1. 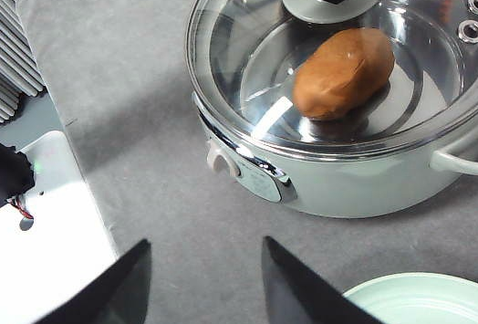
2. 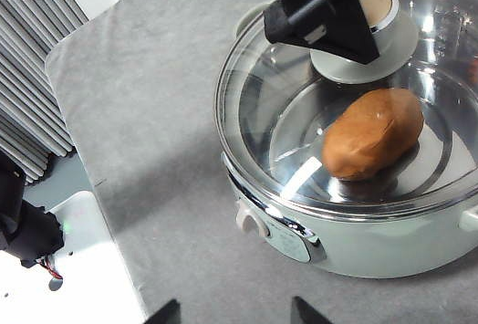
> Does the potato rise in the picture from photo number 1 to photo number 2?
no
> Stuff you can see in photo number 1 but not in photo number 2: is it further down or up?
down
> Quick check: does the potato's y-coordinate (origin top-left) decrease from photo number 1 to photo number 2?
no
